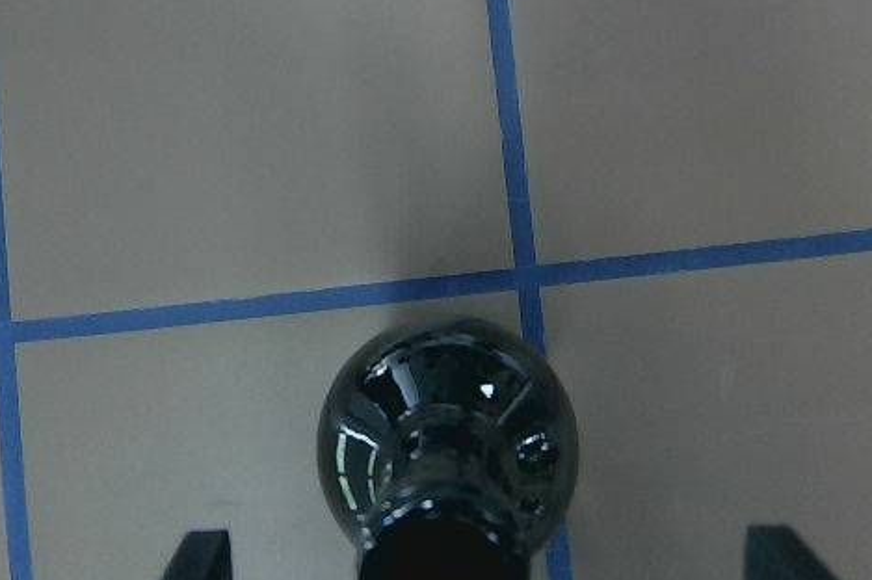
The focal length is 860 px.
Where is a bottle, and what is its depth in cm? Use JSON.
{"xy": [445, 441], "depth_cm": 18.2}
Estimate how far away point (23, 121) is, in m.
0.401
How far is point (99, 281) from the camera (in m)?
0.396
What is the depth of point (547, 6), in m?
0.395
